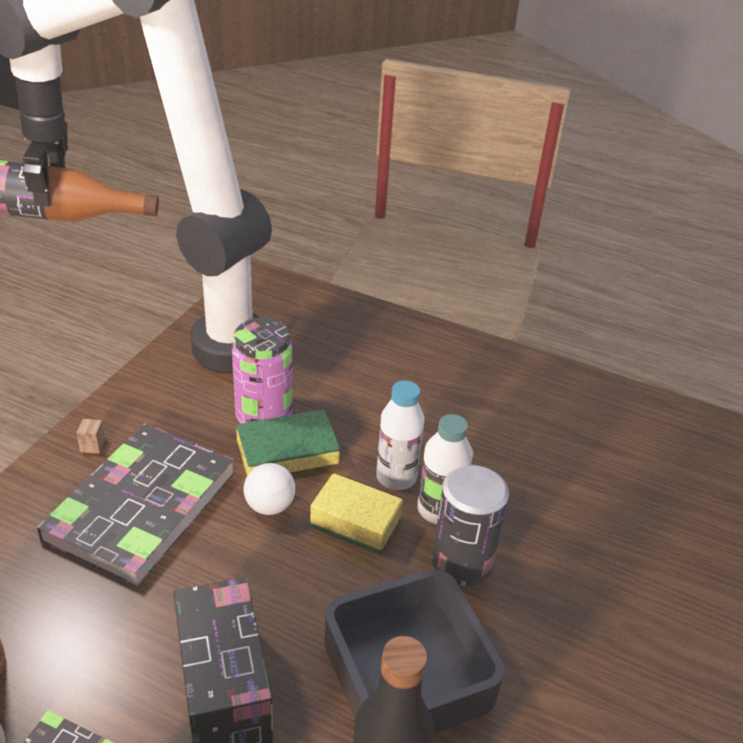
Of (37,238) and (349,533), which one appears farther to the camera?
(37,238)

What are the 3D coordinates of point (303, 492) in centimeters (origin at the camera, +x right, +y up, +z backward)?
(-7.9, -14.1, -102.6)

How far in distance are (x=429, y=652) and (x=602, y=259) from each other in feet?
7.75

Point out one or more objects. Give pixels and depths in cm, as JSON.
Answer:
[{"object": "block", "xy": [91, 435], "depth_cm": 103.8}]

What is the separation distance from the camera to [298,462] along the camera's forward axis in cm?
104.2

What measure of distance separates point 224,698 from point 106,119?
333.5 cm

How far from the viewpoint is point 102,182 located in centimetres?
323.2

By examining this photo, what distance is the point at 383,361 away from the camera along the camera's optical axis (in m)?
1.22

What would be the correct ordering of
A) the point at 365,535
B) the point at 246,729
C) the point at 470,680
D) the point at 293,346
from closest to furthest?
the point at 246,729 < the point at 470,680 < the point at 365,535 < the point at 293,346

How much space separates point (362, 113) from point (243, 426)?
3.02 metres

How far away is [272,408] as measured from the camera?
1074mm

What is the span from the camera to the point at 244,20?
159.08 inches

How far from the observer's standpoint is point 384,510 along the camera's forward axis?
0.97m

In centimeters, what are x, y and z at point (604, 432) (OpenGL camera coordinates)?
(29.9, -7.9, -113.7)

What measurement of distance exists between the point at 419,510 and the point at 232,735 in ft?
1.12

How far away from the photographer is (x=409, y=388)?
3.194 feet

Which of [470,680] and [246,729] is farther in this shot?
[470,680]

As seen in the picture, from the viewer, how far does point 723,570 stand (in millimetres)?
974
